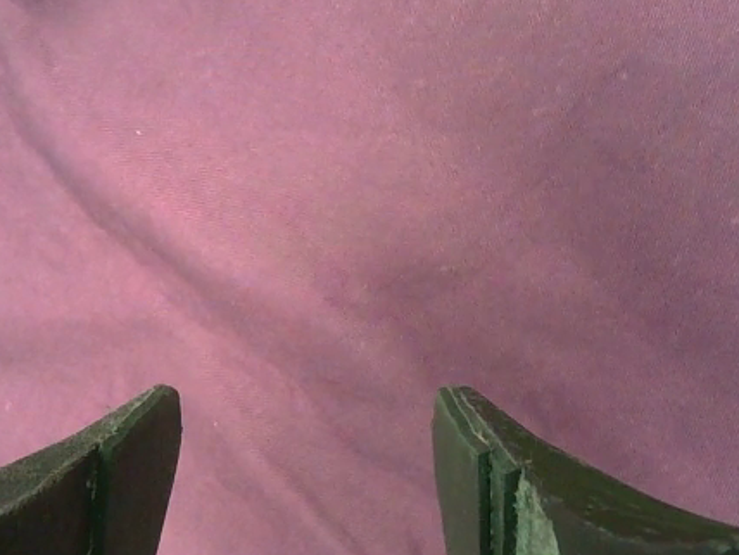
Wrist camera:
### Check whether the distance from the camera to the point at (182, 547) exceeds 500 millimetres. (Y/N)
N

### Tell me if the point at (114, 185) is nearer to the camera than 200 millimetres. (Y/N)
N

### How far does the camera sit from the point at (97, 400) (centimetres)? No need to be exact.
26 centimetres from the camera.

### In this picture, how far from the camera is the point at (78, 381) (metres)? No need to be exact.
That's 0.27 metres.

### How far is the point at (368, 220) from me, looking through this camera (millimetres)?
About 209 millimetres from the camera.

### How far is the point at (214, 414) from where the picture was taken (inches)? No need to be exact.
Depth: 10 inches.

